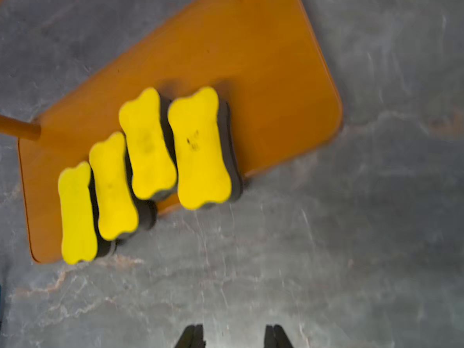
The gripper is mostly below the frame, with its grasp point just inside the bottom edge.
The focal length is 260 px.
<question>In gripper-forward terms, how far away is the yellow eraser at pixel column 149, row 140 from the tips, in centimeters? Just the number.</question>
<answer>11.5</answer>
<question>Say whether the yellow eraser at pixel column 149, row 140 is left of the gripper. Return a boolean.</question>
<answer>true</answer>
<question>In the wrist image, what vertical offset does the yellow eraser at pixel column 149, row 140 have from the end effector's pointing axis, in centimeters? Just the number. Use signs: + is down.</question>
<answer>-3.8</answer>
